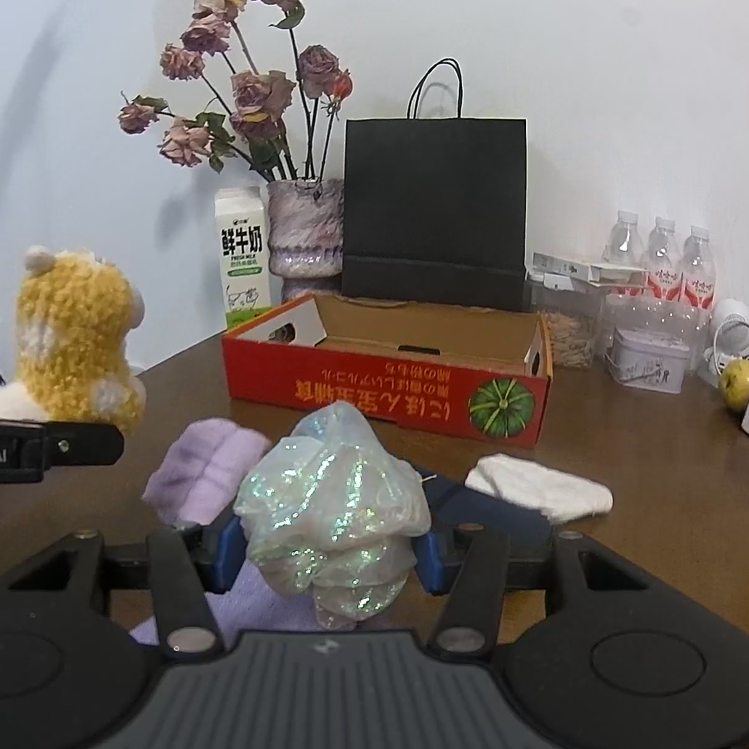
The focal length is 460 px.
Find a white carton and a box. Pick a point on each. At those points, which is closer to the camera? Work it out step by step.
White carton: pixel (239, 213), depth: about 61.5 cm
Box: pixel (458, 371), depth: about 38.1 cm
Depths: 38.1 < 61.5
Answer: box
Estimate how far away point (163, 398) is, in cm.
50.9
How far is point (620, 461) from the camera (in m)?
0.35
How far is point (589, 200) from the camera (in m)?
0.55
